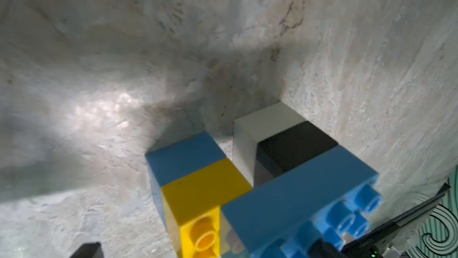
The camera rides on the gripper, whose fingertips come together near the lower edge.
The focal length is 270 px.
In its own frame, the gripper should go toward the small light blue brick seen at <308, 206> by 4cm right and 1cm up.
